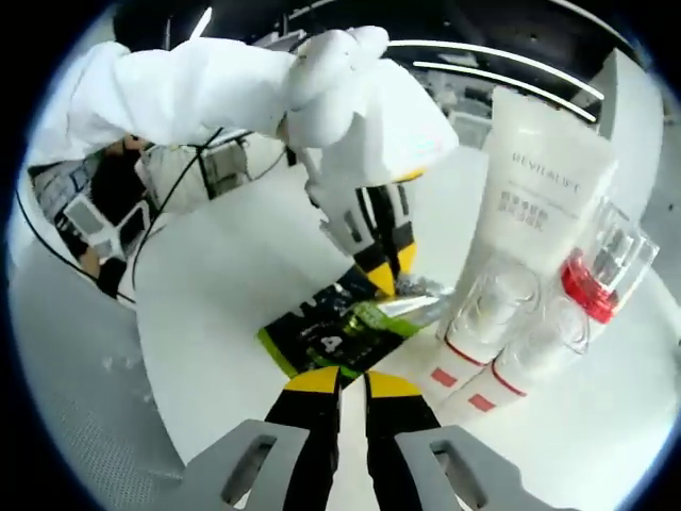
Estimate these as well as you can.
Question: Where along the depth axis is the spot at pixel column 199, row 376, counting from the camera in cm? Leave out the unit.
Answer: 14.6

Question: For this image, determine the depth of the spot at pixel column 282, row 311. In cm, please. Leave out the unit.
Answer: 20.4

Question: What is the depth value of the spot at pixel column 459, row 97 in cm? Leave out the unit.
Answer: 281.2

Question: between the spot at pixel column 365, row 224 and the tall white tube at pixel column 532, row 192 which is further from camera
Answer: spot at pixel column 365, row 224

